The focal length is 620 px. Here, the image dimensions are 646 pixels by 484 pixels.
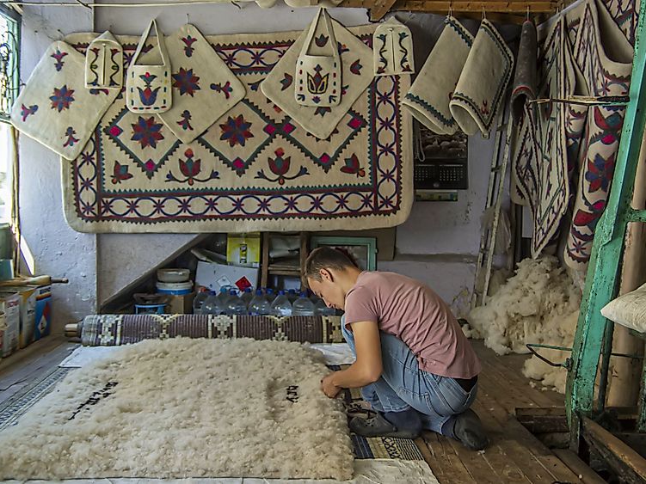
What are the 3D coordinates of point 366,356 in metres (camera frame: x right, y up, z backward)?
(0.15, -0.39, -2.11)

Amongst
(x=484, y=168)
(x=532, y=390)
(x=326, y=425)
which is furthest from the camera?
(x=484, y=168)

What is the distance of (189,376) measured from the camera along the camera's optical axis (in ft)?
8.96

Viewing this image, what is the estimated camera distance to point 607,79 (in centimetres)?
279

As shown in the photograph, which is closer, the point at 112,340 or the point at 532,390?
the point at 532,390

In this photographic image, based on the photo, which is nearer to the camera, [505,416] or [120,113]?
[505,416]

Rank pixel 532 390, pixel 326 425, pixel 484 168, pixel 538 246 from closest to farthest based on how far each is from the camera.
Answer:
pixel 326 425, pixel 532 390, pixel 538 246, pixel 484 168

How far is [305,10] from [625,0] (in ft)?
6.08

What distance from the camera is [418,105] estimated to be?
361 cm

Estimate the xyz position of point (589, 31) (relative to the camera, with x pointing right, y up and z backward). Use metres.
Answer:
(1.31, 1.03, -3.04)

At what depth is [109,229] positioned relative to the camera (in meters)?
3.91

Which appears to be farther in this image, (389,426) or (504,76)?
(504,76)

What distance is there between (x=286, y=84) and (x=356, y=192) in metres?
0.79

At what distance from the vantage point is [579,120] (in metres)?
3.05

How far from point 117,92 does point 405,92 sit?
1770 millimetres

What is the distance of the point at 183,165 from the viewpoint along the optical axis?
3.85m

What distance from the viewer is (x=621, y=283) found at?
2.51 metres

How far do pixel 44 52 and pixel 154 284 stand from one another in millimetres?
1685

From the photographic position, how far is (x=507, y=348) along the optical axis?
3628 mm

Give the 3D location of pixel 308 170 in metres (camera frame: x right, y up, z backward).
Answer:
(-0.09, 0.44, -3.84)

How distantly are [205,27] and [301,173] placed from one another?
110cm

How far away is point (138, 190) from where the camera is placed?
3.87m

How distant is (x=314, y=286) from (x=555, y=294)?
1911 millimetres
